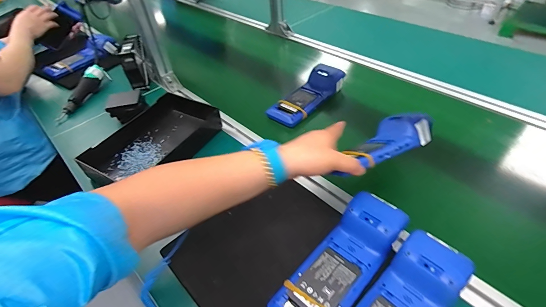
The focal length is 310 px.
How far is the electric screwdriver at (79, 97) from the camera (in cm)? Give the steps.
Edge pixels: (56, 123), (109, 75)
True size across the view ≈ 19.1 cm
Size in pixels = sqrt((109 - 56)^2 + (123 - 75)^2) = 72 px
Distance from the camera = focal length * true size / size in pixels = 310 * 19.1 / 72 = 82.2 cm
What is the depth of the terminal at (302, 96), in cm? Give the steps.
Edge pixels: (278, 123), (339, 68)
True size across the view ≈ 19.5 cm
Size in pixels = sqrt((339 - 278)^2 + (123 - 68)^2) = 82 px
Distance from the camera = focal length * true size / size in pixels = 310 * 19.5 / 82 = 73.7 cm
